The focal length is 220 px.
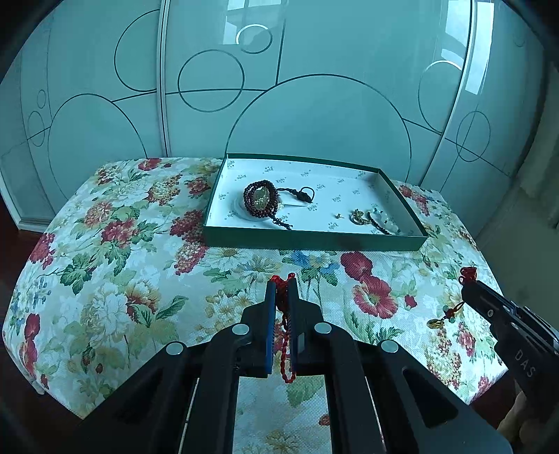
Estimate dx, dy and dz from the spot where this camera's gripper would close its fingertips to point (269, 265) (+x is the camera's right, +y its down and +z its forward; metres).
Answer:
(-0.015, 0.004, 0.125)

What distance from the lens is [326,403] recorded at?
0.148 meters

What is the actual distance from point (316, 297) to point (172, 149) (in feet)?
1.569

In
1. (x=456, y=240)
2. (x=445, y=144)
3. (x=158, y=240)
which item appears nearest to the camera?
(x=158, y=240)

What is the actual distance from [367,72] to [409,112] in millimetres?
151

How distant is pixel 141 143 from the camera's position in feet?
1.422

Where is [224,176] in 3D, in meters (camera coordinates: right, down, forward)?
(-0.104, -0.103, 0.369)

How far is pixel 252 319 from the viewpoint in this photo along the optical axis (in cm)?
8.1

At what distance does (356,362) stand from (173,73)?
538 mm

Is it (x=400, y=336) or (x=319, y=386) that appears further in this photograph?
(x=400, y=336)

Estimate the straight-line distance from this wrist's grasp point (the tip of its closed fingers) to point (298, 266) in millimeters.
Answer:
131

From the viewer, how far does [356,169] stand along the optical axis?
426mm

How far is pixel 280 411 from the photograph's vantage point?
140 mm

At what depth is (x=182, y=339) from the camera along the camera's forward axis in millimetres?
176

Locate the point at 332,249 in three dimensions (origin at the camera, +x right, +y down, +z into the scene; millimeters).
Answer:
(68, 22, 284)

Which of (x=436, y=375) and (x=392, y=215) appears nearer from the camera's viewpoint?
(x=436, y=375)

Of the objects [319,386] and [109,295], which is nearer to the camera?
[319,386]

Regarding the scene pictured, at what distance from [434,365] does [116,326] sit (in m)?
0.367

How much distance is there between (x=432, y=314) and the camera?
0.225 m

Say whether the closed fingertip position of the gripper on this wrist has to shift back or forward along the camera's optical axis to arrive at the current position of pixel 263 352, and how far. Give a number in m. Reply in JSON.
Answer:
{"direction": "back", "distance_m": 0.066}

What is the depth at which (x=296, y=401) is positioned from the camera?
0.487 feet

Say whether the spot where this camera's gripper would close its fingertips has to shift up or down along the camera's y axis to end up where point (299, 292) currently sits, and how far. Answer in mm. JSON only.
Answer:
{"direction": "down", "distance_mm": 31}

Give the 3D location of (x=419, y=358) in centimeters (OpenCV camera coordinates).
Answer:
(16.0, 14.5, 18.0)

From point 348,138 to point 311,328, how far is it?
1.602ft

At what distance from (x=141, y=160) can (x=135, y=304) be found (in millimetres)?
384

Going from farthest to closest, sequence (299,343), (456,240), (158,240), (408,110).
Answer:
(408,110) → (456,240) → (158,240) → (299,343)

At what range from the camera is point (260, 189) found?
0.326m
